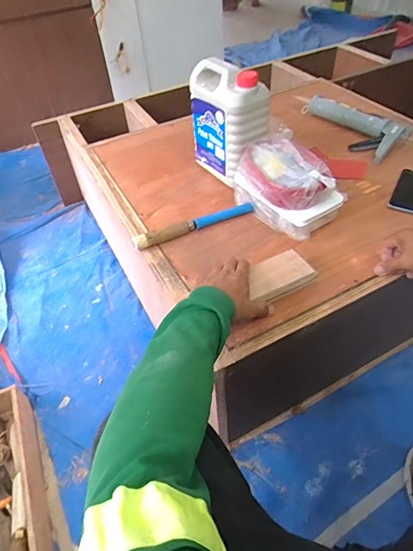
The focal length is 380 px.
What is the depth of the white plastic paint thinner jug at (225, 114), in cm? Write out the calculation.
Edge pixels: (228, 62), (228, 186)
Real span ≈ 27.9 cm
Apparent span = 186 - 62 = 124 px
Depth = focal length * real span / apparent span = 380 * 27.9 / 124 = 85.5 cm
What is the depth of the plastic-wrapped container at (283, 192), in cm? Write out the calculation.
Edge pixels: (245, 149), (332, 220)
Real span ≈ 23.0 cm
Apparent span = sqrt((332 - 245)^2 + (220 - 149)^2) = 112 px
Depth = focal length * real span / apparent span = 380 * 23.0 / 112 = 78.0 cm
